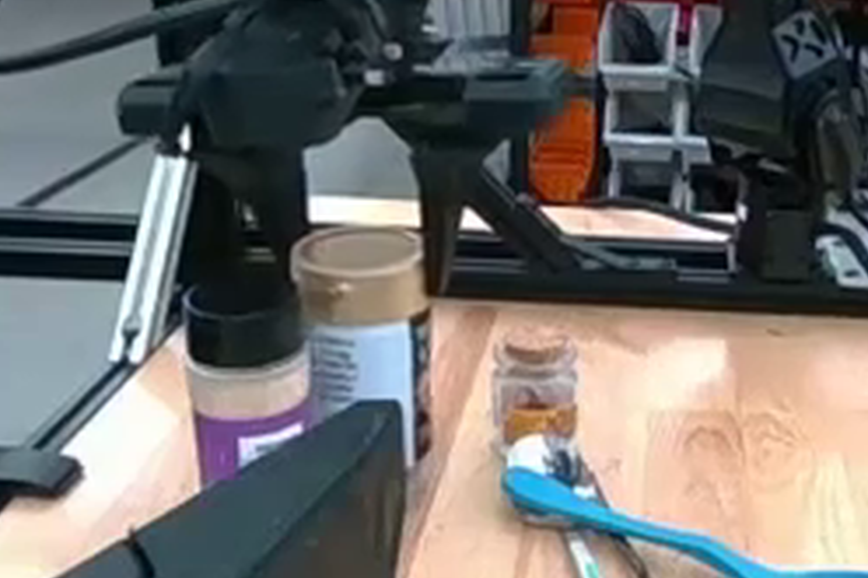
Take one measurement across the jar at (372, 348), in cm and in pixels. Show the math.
True size ≈ 4.8 cm
Edge pixels: (311, 350), (427, 347)
Size in the image = √((427 - 311)² + (350 - 347)²) = 116 px
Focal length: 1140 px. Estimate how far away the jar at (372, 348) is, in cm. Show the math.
Distance = focal length × true size / size in the image = 1140 × 4.8 / 116 = 47.2 cm
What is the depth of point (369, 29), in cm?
42.0
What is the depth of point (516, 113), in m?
0.437
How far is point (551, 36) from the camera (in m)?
2.665
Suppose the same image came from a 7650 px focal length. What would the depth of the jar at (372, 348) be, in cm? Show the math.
Distance = focal length × true size / size in the image = 7650 × 4.8 / 116 = 316.6 cm
